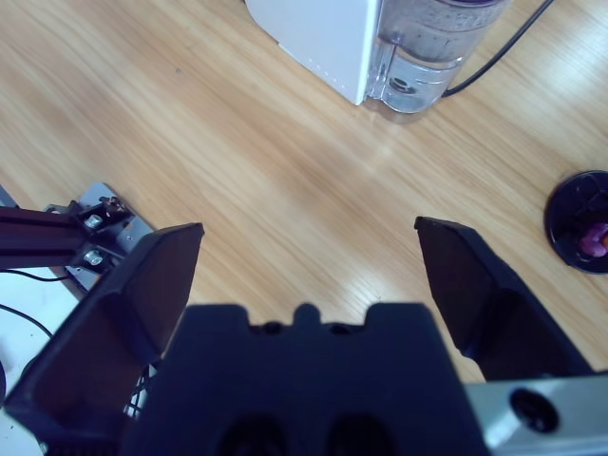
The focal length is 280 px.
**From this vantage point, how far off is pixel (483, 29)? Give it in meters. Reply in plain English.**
Along the camera's viewing axis, pixel (483, 29) is 0.181 m out.

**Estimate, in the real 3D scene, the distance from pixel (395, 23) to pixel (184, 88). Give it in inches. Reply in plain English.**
The distance of pixel (395, 23) from pixel (184, 88) is about 10.6 in.

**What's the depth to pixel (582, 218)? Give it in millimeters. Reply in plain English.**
The distance from the camera to pixel (582, 218) is 283 mm.

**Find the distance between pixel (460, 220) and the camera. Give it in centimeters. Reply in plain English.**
From the lens, pixel (460, 220) is about 31.3 cm away.

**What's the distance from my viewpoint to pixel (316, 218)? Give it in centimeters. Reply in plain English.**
Pixel (316, 218) is at a depth of 32.8 cm.

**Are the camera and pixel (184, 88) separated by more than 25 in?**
no

